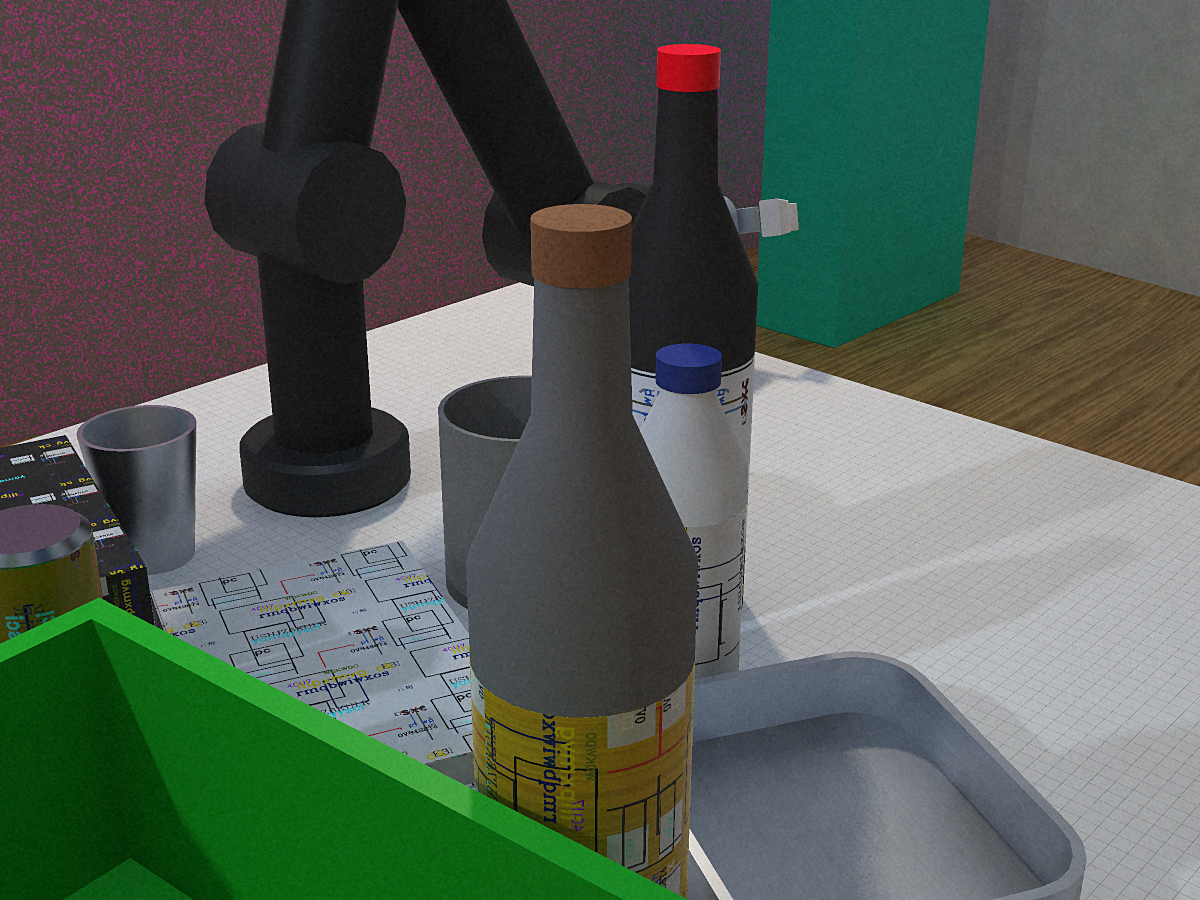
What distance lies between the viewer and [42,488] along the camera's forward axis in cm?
76.2

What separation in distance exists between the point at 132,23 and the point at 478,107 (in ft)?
7.803

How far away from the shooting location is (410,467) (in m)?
0.971

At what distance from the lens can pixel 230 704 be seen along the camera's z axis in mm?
539

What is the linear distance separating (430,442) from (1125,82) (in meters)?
3.541

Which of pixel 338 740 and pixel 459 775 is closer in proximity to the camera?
pixel 338 740

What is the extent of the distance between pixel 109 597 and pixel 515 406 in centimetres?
26.2

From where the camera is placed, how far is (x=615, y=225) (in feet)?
1.426

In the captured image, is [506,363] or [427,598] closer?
[427,598]

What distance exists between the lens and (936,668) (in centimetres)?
77.1

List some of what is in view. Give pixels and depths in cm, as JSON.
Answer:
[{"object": "cup", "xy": [147, 478], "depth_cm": 82.6}]

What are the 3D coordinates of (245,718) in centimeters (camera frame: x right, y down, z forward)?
(-12.7, 9.6, 53.6)

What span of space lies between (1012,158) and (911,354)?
3.532 ft

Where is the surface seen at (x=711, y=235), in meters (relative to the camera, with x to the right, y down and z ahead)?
(0.054, -0.104, 0.723)

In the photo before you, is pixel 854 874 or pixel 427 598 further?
pixel 427 598

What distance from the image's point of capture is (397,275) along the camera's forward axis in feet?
12.006

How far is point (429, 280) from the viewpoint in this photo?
3.726m

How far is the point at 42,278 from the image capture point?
121.68 inches
